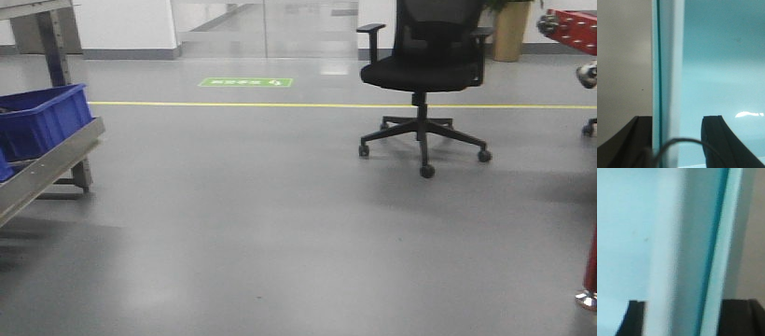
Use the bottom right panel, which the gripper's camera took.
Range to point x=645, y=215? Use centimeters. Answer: roughly 20.7 cm
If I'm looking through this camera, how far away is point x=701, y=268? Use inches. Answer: roughly 3.9 in
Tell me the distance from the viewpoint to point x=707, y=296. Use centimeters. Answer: roughly 10.2 cm
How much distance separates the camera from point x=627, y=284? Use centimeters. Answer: roughly 20.8 cm
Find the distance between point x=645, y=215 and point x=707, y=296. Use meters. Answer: roughly 0.113 m
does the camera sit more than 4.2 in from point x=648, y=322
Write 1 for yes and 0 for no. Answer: 0
